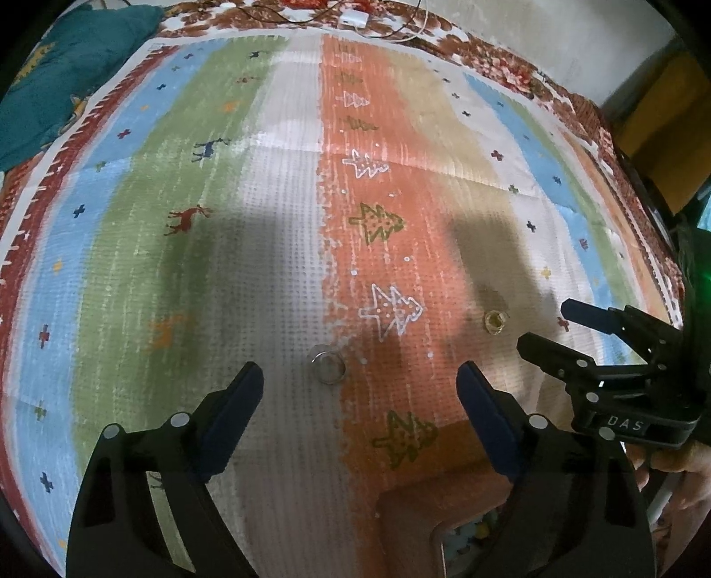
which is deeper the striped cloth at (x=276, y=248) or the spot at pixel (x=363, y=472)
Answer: the striped cloth at (x=276, y=248)
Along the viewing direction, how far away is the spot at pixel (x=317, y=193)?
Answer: around 20.1 centimeters
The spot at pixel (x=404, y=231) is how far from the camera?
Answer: around 20.7 centimeters
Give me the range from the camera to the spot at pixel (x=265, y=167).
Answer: around 19.8 centimeters
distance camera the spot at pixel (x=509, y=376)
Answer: around 18.5 centimeters
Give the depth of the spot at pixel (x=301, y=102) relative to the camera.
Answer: around 24.7 centimeters
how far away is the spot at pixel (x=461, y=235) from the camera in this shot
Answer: around 22.5 centimeters
